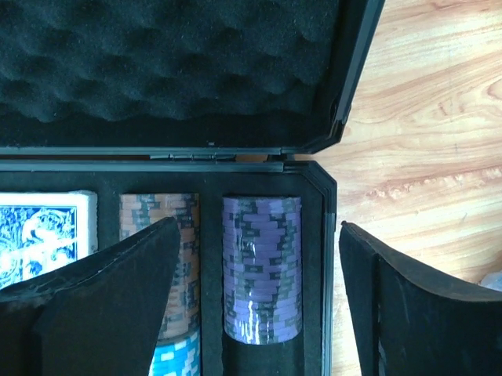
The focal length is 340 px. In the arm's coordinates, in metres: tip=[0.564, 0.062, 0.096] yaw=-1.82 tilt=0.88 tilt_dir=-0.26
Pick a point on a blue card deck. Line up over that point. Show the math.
Blue card deck: pixel (14, 234)
Where the gripper would land: (258, 225)
Offset right in the image ~ -0.120 m
Offset up in the image ~ -0.005 m
Image right, in the arm's axes = (cos(yaw), sin(yaw)) = (cos(-1.82), sin(-1.82)) = (-0.247, -0.969)
Image up, in the arm's axes = (-sin(yaw), cos(yaw)) = (0.969, -0.247)
Move = offset right * image right + offset up * image up = -0.120 * (-0.247, -0.969) + (-0.005) * (0.969, -0.247) = (0.025, 0.118) m
Target = tip + move = (0.564, 0.062) + (0.025, 0.118) = (0.589, 0.180) m
Length of the move = sqrt(0.025**2 + 0.118**2) = 0.121 m
Lined up before moving (within 0.02 m)? 0.121 >= 0.02, so no
